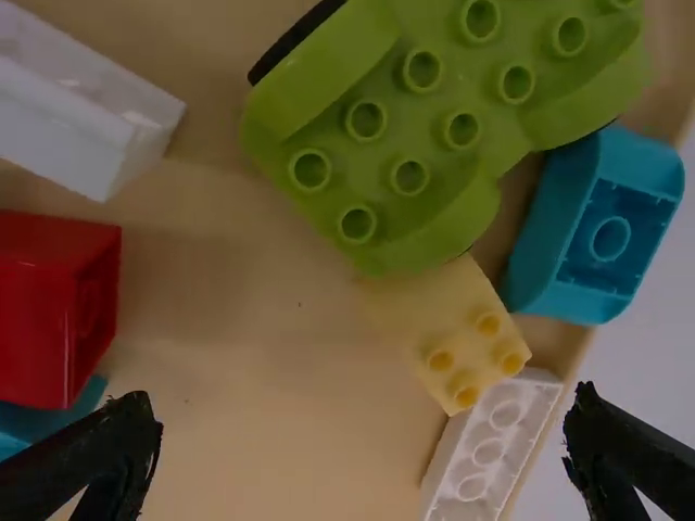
Measured from the camera, the farther of the yellow block seen at (456,345) and the green block seen at (418,135) is the yellow block.
In camera coordinates, the point at (420,498) has a depth of 15.7 cm.
The point at (412,427) appears at a camera distance of 15.3 cm.
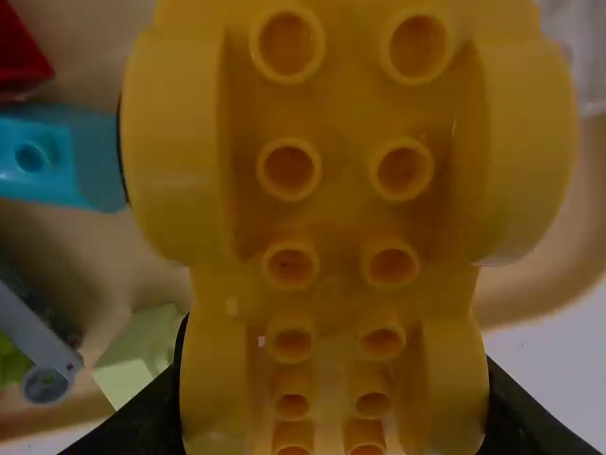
Measured from the camera, the farther of the point at (89,35) and the point at (108,321) is the point at (108,321).
In camera coordinates, the point at (9,213) has a depth of 13.9 cm.
The pale green block seen at (139,355) appears at a camera distance of 12.3 cm.
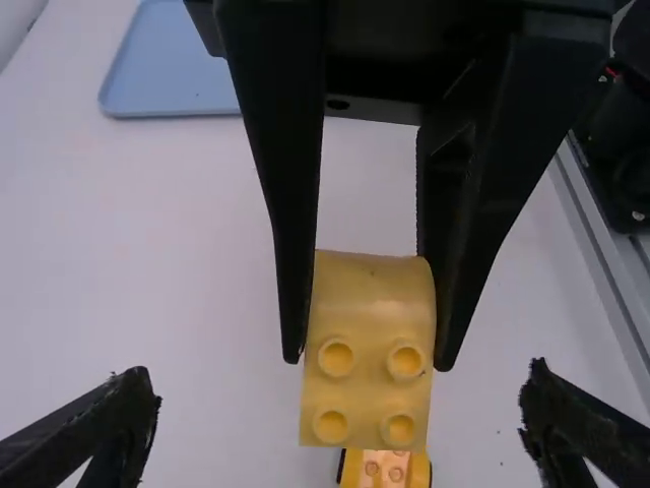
Measured from the camera, the farther of the point at (270,368) and the yellow block seen at (371,347) is the point at (270,368).
In camera coordinates, the point at (562,228) has a depth of 38.7 cm.
The point at (424,227) appears at a camera distance of 12.0 cm.
